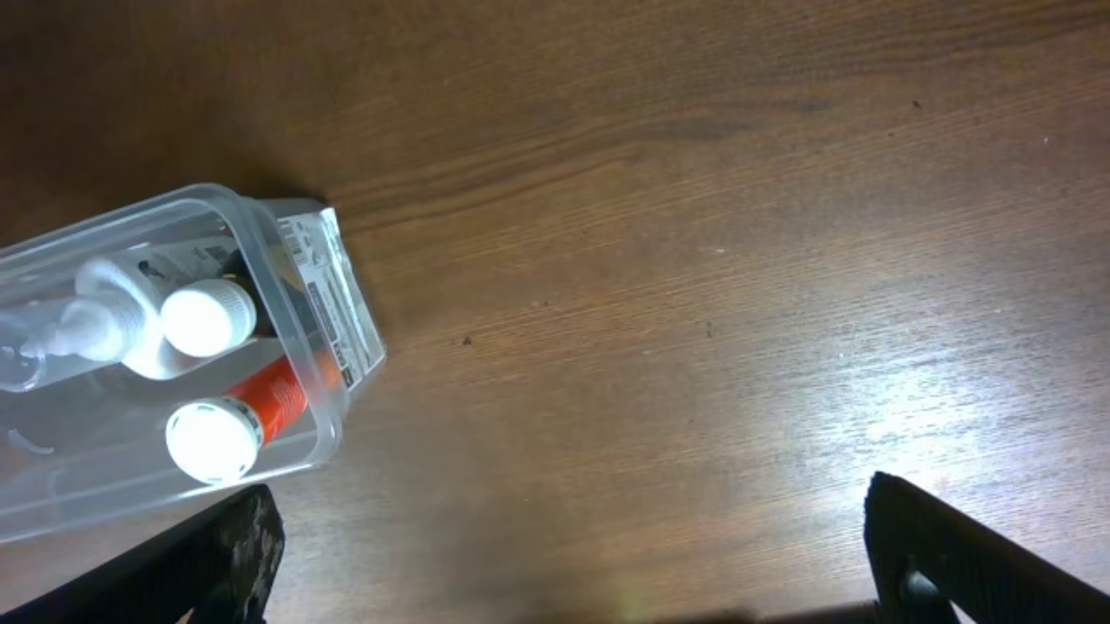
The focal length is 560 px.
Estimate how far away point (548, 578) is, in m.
0.379
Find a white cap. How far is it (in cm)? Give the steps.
Pixel: (210, 314)
Edges: (194, 282), (221, 350)
Apparent span = √((221 − 194)² + (350 − 282)²) = 73 px
Actual span ≈ 2.9 cm
Distance = focal length × actual span ÷ apparent span = 560 × 2.9 ÷ 73 = 22.2 cm
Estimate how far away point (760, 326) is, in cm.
31.9
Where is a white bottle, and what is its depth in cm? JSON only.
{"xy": [91, 330], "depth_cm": 22.1}
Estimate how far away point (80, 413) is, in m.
0.381
